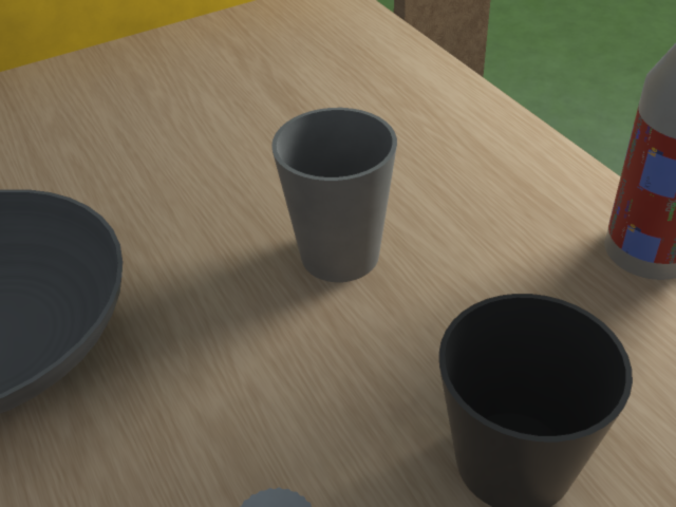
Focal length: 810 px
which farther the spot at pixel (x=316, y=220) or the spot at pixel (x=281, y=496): The spot at pixel (x=316, y=220)
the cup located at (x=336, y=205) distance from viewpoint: 0.499 m
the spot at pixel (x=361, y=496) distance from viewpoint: 0.438 m
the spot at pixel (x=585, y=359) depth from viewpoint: 0.421 m
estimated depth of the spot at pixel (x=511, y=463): 0.381 m
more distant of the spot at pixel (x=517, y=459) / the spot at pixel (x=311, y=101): The spot at pixel (x=311, y=101)
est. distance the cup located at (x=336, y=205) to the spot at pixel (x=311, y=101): 0.254 m
